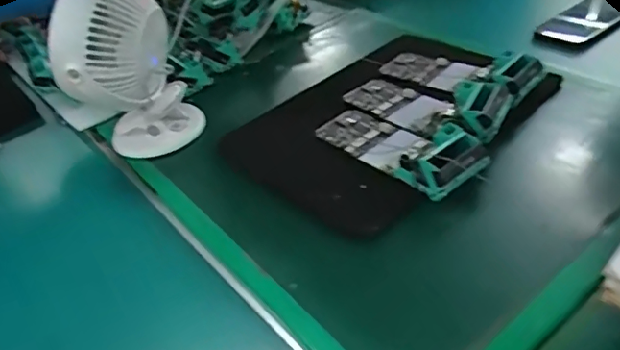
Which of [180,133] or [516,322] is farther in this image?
[180,133]

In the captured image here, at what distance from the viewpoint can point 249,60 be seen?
0.73 m

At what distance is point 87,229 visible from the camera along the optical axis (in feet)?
2.49

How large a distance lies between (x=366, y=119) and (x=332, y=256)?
0.594ft

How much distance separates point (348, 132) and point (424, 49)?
228 millimetres

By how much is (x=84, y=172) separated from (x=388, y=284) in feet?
1.38

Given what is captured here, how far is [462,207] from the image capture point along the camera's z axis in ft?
1.67

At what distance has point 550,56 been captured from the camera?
2.214 feet

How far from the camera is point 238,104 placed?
67.6 centimetres

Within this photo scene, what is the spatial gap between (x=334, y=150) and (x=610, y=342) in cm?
30.0

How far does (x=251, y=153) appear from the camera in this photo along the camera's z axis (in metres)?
0.59

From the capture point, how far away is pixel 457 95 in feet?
1.82

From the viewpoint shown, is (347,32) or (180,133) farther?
(347,32)

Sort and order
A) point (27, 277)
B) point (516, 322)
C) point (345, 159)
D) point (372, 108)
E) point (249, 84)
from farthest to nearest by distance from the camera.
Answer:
point (27, 277)
point (249, 84)
point (372, 108)
point (345, 159)
point (516, 322)

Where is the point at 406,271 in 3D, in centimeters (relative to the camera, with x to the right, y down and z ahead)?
(8.4, 8.4, 46.5)

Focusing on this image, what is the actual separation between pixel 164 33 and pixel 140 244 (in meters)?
0.38

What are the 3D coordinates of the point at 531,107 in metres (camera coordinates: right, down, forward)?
(0.239, -0.073, 0.577)

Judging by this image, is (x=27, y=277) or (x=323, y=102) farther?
(x=27, y=277)

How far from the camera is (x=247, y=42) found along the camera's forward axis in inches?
28.44

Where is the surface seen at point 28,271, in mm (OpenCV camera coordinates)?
(-418, 143, 791)

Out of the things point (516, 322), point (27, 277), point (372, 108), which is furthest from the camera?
point (27, 277)

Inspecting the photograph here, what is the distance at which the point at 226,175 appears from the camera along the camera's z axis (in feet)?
2.01

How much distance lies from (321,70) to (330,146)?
10.29 inches
